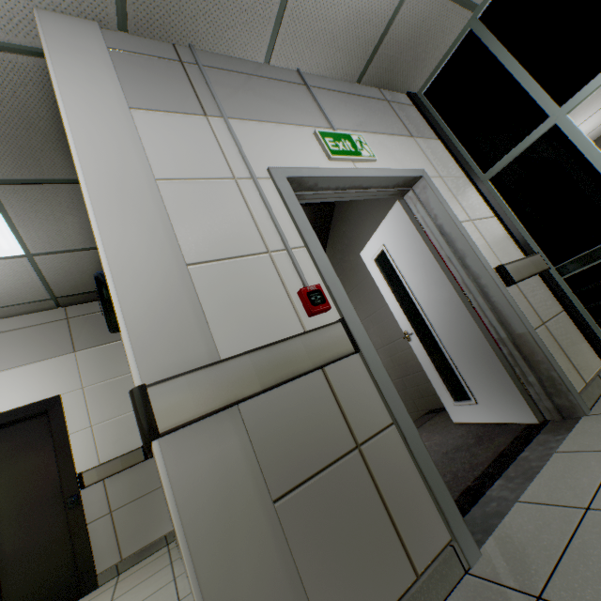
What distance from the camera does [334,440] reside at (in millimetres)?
1256

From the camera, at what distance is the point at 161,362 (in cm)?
110

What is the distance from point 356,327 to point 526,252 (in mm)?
2171

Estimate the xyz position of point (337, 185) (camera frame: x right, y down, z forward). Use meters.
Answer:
(0.27, -0.82, 2.15)

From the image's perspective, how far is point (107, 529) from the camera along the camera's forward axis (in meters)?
3.38

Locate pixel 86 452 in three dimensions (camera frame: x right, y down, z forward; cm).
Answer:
(-256, 182, 360)

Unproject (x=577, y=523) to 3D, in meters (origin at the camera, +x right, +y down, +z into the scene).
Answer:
(1.11, 0.89, 1.20)

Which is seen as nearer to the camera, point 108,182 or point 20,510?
point 108,182

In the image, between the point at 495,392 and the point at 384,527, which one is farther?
the point at 495,392

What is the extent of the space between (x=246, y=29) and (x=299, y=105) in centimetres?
58

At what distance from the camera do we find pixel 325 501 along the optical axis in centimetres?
114

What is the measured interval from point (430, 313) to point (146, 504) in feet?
12.9

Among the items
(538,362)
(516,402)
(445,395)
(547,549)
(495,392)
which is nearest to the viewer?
(547,549)

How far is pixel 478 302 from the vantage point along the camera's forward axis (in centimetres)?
238

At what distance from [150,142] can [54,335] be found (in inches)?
145

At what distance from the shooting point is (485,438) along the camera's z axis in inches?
93.4

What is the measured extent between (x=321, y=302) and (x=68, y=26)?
2056mm

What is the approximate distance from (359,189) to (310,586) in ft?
7.47

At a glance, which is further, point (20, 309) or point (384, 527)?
point (20, 309)

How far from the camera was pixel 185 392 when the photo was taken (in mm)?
1061

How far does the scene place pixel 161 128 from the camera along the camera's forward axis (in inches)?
64.4

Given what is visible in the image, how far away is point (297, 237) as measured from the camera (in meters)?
1.69

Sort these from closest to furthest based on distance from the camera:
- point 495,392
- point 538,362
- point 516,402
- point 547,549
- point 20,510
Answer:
point 547,549 < point 538,362 < point 516,402 < point 495,392 < point 20,510
